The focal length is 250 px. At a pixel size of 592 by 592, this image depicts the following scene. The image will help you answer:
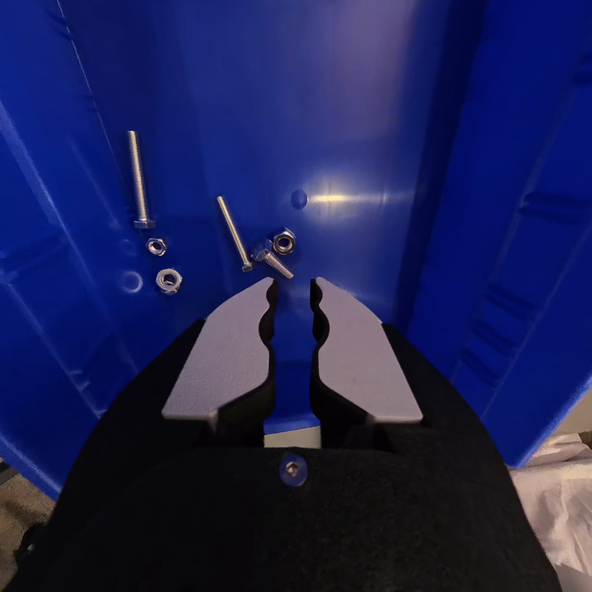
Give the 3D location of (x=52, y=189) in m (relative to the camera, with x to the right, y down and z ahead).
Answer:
(-0.087, -0.038, 0.088)

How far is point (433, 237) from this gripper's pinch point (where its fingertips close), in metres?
0.103

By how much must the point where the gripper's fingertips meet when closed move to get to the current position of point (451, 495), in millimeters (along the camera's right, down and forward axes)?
(30, 45, -98)

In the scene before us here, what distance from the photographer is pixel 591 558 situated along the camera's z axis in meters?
0.297

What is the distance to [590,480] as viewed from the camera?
36.1 centimetres

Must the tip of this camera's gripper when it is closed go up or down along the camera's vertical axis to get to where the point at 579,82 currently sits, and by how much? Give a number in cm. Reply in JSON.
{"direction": "up", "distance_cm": 7.1}

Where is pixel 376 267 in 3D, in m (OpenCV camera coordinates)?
(0.057, -0.020, 0.177)

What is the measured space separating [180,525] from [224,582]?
1.1 cm

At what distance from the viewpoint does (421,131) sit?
0.139 meters

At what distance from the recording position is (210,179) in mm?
134

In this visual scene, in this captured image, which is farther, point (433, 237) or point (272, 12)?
point (433, 237)

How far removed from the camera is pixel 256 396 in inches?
2.69

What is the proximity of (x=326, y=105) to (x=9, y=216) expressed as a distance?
135 millimetres

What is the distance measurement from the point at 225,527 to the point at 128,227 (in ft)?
0.454

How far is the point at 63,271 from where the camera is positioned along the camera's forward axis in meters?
0.091

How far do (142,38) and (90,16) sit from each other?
1.8 cm

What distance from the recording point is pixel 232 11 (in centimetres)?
10.5

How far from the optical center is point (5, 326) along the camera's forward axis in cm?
7.2

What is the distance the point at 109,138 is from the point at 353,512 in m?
0.167

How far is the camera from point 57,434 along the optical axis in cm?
8.6

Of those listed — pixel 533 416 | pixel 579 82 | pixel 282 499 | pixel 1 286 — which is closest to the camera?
pixel 282 499

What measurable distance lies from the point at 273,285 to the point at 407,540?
94 millimetres

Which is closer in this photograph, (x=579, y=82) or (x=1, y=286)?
(x=1, y=286)

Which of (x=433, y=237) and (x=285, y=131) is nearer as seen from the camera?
(x=285, y=131)

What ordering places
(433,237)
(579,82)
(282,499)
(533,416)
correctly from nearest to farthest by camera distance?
(282,499), (579,82), (533,416), (433,237)

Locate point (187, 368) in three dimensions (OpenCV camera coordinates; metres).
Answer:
(-0.033, 0.022, 0.075)

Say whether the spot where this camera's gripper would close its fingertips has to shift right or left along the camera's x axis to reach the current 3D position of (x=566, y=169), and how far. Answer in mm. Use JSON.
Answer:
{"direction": "right", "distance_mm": 108}
